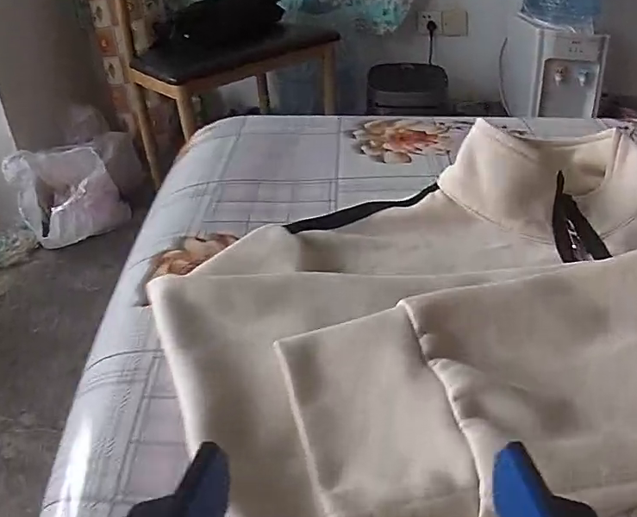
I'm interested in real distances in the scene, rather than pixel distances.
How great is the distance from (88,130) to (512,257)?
1.453 metres

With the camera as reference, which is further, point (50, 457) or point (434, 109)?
point (434, 109)

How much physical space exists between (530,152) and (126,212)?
3.995ft

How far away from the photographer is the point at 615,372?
23.9cm

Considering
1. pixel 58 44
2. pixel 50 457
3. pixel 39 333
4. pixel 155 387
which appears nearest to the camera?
pixel 155 387

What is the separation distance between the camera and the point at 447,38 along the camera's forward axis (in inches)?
65.90

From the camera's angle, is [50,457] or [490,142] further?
[50,457]

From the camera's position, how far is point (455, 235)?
35.9cm

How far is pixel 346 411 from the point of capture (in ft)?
0.762

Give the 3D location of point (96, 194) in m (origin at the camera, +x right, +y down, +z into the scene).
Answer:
(-0.565, -0.175, 1.269)

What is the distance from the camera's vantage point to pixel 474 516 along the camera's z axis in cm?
18.1

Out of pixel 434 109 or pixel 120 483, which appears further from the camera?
pixel 434 109

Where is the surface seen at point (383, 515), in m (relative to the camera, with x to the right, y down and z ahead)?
(0.024, 0.098, 0.185)

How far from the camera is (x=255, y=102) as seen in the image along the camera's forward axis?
171.7 centimetres

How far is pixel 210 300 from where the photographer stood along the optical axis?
0.299 metres

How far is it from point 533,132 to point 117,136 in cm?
126.7

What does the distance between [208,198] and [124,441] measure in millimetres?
232

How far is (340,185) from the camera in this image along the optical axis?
43.9cm

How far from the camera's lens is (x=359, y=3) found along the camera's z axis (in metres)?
1.574

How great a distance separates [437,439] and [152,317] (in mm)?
195

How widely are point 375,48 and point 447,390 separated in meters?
1.630

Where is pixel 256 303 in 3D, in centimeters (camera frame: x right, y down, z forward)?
(-3.5, 2.5, 29.7)

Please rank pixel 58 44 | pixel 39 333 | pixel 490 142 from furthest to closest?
pixel 58 44, pixel 39 333, pixel 490 142
